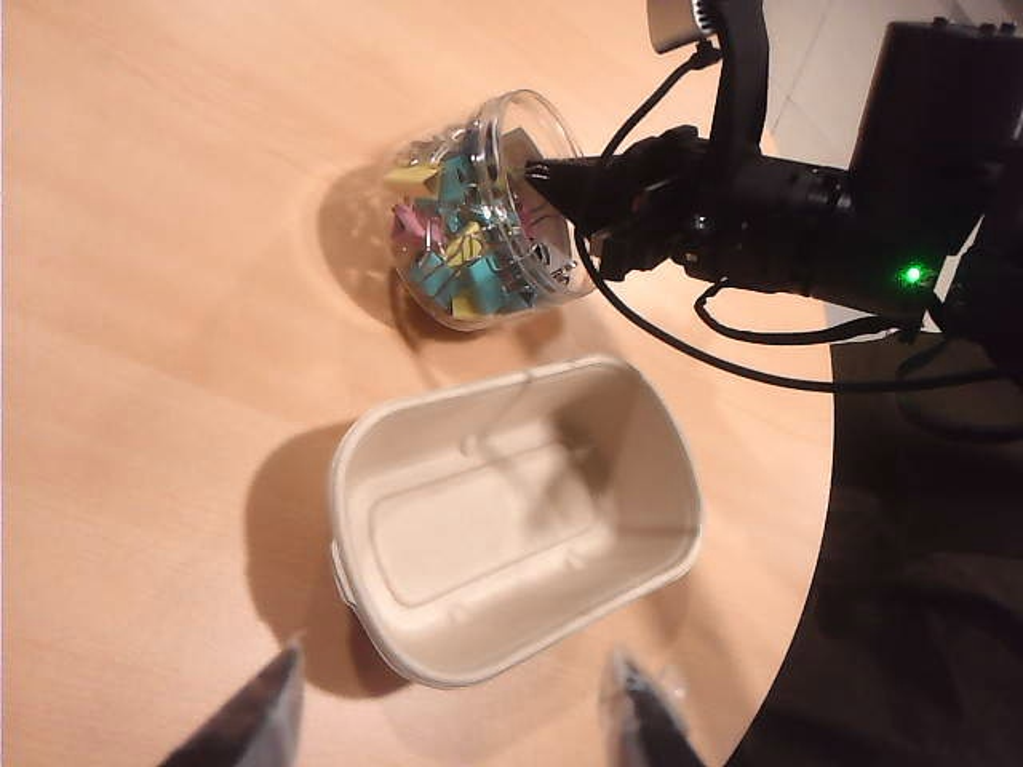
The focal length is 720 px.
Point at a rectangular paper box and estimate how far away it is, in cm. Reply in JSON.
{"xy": [481, 536], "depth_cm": 34.8}
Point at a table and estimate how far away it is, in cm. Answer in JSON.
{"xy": [162, 240], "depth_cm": 31.6}
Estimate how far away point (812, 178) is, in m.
0.302
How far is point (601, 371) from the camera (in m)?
0.365
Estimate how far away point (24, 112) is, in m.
0.303
